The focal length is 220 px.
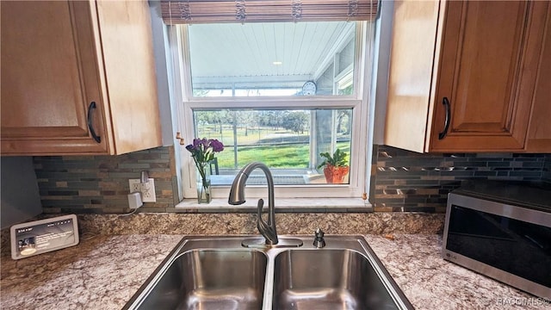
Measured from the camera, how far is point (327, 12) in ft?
3.29

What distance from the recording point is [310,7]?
100 centimetres

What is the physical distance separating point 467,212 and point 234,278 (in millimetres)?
998

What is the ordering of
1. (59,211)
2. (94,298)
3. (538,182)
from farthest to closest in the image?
(59,211) > (538,182) > (94,298)

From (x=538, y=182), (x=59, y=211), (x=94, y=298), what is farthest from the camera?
(x=59, y=211)

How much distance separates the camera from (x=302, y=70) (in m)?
1.19

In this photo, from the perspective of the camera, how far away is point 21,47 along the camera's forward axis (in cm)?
72

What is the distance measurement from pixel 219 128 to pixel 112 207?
0.68 meters

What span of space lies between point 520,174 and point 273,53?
1.35 m

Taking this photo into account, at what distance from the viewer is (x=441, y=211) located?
1.09 meters

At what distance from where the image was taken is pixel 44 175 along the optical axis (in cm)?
109

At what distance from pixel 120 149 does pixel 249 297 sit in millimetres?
825

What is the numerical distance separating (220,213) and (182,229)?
216mm

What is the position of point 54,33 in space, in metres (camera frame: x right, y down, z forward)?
(-0.73, -0.40, 0.72)

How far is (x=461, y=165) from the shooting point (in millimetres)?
1046

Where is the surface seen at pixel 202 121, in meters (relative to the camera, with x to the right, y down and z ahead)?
(-0.41, -0.19, 1.22)

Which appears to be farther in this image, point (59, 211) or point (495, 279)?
point (59, 211)

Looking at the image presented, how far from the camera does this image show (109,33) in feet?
2.50

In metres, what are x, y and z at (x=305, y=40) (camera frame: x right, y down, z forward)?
(0.16, -0.61, 1.16)

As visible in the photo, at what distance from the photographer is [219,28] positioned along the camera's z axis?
1.13 metres

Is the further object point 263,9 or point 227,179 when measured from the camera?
point 227,179

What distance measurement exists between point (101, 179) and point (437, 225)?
1692 millimetres
